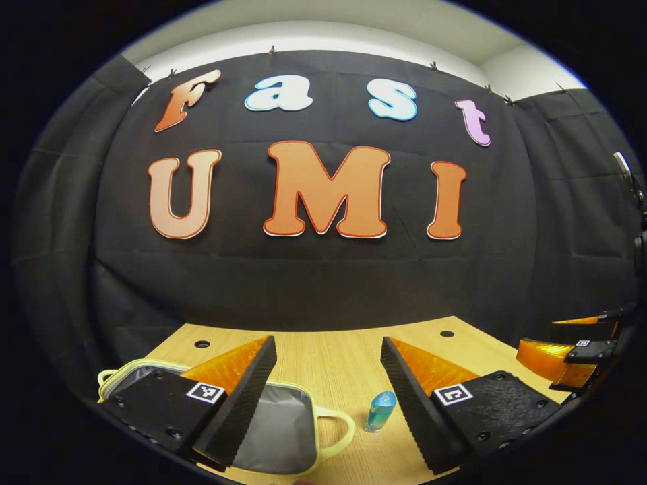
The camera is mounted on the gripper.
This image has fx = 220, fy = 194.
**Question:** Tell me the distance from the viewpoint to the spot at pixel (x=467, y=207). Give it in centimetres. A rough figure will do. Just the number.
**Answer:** 70

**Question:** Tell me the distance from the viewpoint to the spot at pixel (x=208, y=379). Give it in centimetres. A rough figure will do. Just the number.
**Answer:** 8

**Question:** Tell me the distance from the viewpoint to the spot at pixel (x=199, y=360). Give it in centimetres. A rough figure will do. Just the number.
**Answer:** 49

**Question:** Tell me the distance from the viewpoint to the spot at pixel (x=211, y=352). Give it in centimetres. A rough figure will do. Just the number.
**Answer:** 55

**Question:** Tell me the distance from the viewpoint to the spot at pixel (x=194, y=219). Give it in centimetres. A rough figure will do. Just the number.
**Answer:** 62

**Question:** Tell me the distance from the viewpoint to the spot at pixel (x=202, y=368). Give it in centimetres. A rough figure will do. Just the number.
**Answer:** 9

